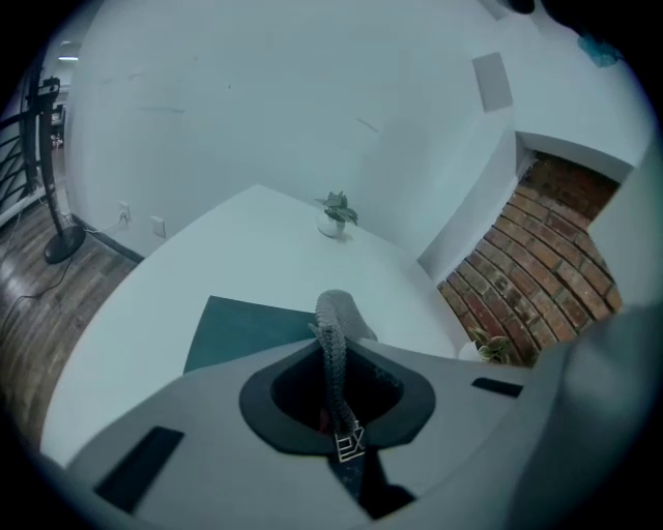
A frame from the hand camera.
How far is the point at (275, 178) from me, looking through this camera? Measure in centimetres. 48.0 cm
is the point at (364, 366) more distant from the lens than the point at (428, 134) No
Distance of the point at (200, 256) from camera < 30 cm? Yes
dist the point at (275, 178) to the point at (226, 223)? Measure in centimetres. 35.2 cm
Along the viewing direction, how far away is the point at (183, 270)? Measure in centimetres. 12.3 cm
